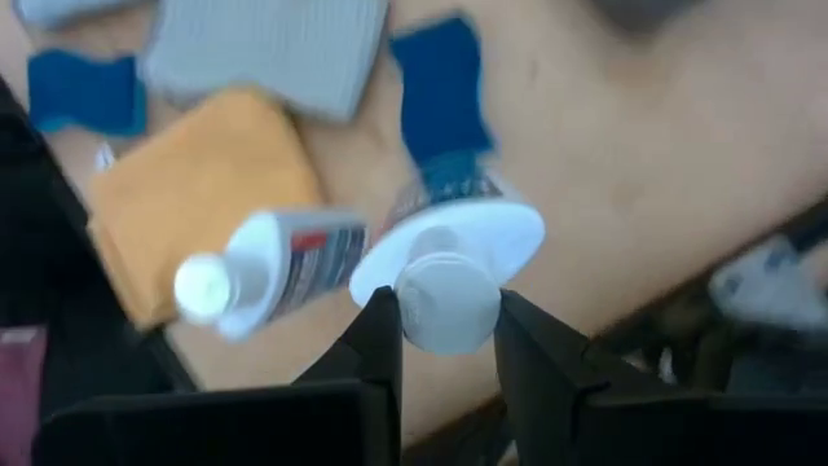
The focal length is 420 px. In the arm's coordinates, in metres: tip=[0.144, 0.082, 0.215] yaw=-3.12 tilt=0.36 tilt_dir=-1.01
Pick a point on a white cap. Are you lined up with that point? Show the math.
White cap: at (446, 289)
Spot straight below the gripper: (456, 306)
Error right in the image ≈ -0.002 m
Error up in the image ≈ 0.006 m
Image right, in the arm's axes = (cos(yaw), sin(yaw)) = (cos(-3.12), sin(-3.12)) = (-1.000, -0.022)
Image up, in the arm's axes = (-sin(yaw), cos(yaw)) = (0.022, -1.000)
Move = error right × image right + error up × image up = -0.002 × (-1.000, -0.022) + 0.006 × (0.022, -1.000) = (0.002, -0.006) m
Goal = tip + move = (0.144, 0.082) + (0.002, -0.006) = (0.146, 0.076) m
Distance to move = √(0.002² + (-0.006)²) = 0.006 m
Lined up (within 0.02 m)? 0.006 < 0.02, so yes
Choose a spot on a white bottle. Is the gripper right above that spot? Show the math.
White bottle: at (289, 259)
Spot straight below the gripper: (456, 306)
Error right in the image ≈ -0.092 m
Error up in the image ≈ 0.001 m
Image right, in the arm's axes = (cos(yaw), sin(yaw)) = (cos(-3.12), sin(-3.12)) = (-1.000, -0.022)
Image up, in the arm's axes = (-sin(yaw), cos(yaw)) = (0.022, -1.000)
Move = error right × image right + error up × image up = -0.092 × (-1.000, -0.022) + 0.001 × (0.022, -1.000) = (0.092, 0.001) m
Goal = tip + move = (0.144, 0.082) + (0.092, 0.001) = (0.236, 0.083) m
Distance to move = √(0.092² + 0.001²) = 0.092 m
Lined up (within 0.02 m)? 0.092 ≥ 0.02, so no
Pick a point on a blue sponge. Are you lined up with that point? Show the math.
Blue sponge: at (87, 92)
Spot straight below the gripper: (456, 306)
Error right in the image ≈ -0.352 m
Error up in the image ≈ 0.133 m
Image right, in the arm's axes = (cos(yaw), sin(yaw)) = (cos(-3.12), sin(-3.12)) = (-1.000, -0.022)
Image up, in the arm's axes = (-sin(yaw), cos(yaw)) = (0.022, -1.000)
Move = error right × image right + error up × image up = -0.352 × (-1.000, -0.022) + 0.133 × (0.022, -1.000) = (0.355, -0.125) m
Goal = tip + move = (0.144, 0.082) + (0.355, -0.125) = (0.499, -0.043) m
Distance to move = √(0.355² + (-0.125)²) = 0.376 m
Lined up (within 0.02 m)? 0.376 ≥ 0.02, so no
